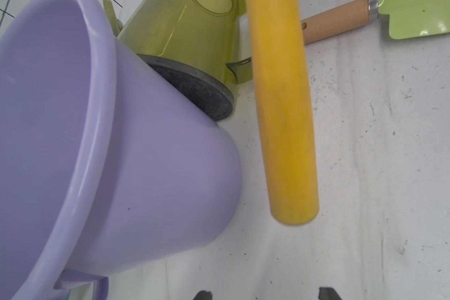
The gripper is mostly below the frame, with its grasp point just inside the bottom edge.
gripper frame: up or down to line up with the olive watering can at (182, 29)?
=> up
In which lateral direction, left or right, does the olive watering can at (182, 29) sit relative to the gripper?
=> left
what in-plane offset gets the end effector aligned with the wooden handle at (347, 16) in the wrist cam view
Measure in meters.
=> right: 0.090 / up: 0.119
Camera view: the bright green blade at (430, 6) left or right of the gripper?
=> right
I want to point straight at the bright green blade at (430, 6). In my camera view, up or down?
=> up
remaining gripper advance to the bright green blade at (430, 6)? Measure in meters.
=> 0.174
